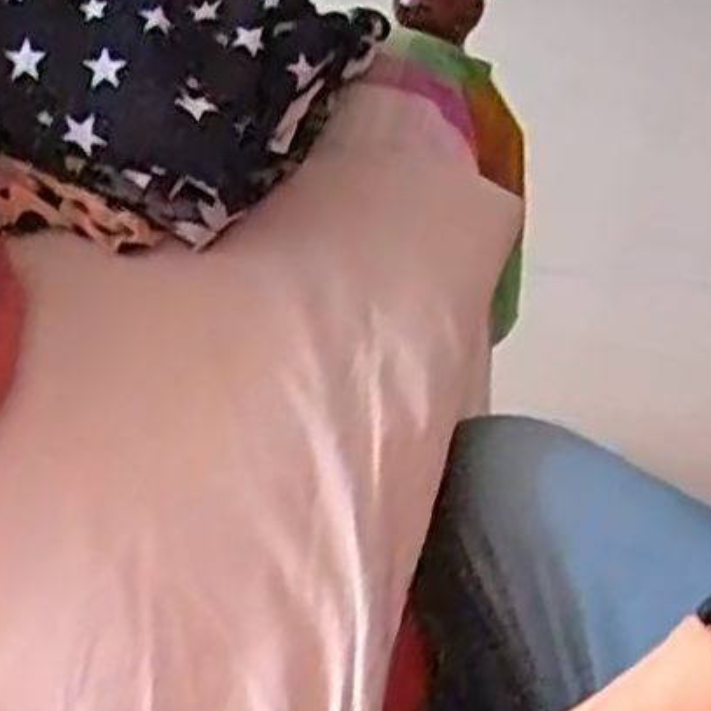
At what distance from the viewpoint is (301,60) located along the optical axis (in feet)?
2.135

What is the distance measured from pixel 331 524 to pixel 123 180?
230 mm

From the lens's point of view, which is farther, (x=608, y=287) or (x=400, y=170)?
(x=608, y=287)

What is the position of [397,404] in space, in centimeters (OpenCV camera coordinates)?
(2.3, 2.6, 61.3)

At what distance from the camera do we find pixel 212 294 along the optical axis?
2.112 feet

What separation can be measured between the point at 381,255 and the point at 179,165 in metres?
0.130

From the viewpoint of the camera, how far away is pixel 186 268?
0.654 meters

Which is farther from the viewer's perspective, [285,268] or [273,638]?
[285,268]

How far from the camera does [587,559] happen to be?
577 millimetres

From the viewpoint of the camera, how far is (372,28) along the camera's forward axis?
2.356 feet

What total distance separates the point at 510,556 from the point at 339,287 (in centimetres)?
18.4

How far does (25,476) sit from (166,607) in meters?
0.110

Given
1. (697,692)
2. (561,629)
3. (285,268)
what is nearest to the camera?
(697,692)

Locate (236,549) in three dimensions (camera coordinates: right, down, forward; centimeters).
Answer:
(-5.7, 9.4, 55.6)

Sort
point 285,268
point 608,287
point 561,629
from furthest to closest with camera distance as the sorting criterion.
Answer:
1. point 608,287
2. point 285,268
3. point 561,629

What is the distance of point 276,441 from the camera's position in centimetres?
59.5

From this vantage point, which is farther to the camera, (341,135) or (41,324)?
(341,135)

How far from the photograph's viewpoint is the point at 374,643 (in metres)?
0.531

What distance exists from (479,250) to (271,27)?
18.2 cm

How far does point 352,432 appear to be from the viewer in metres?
0.596

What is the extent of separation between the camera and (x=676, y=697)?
362mm

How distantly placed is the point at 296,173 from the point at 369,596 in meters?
0.268

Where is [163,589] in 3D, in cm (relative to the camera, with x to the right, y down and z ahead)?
(-9.1, 11.1, 54.7)
